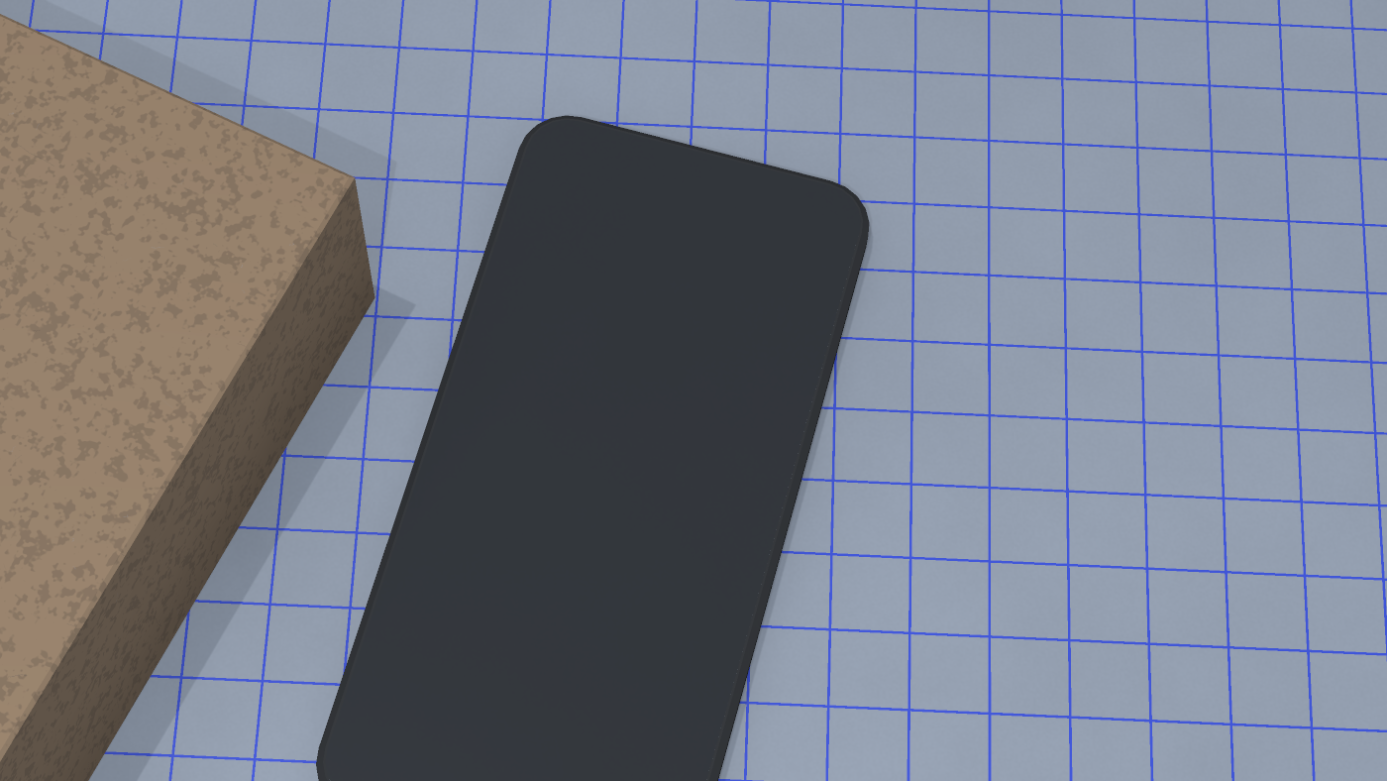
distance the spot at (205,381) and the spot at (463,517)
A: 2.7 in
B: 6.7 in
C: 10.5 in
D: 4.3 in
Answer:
A
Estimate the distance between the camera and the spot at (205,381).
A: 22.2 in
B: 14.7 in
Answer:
A
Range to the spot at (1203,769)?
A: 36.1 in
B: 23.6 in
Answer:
B
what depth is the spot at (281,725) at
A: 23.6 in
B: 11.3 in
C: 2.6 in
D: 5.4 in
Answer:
A
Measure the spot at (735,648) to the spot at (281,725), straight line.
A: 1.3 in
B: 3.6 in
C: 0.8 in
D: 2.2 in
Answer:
B
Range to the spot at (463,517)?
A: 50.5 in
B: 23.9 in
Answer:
B
